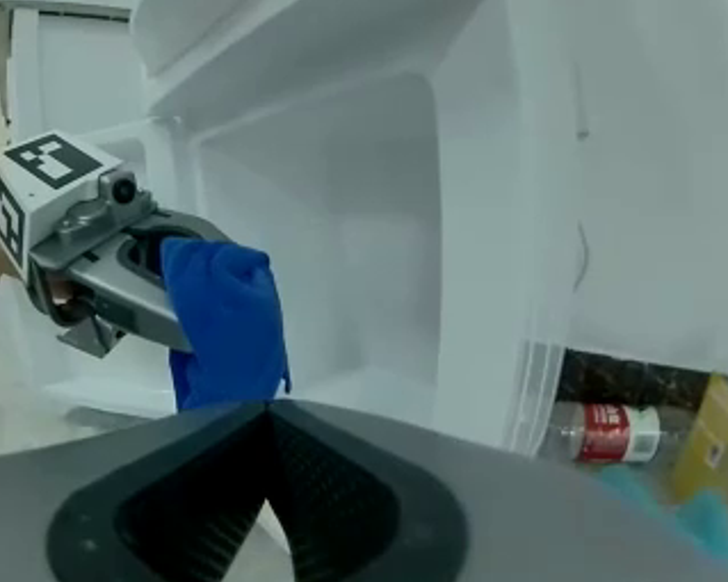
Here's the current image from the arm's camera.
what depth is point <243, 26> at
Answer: Estimated at 13.2 cm.
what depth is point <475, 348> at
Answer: Estimated at 16.4 cm.
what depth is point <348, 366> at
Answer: Estimated at 44.8 cm.
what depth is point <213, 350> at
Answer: Estimated at 15.5 cm.
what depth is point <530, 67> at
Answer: Estimated at 11.7 cm.
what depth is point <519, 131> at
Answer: Estimated at 12.5 cm.
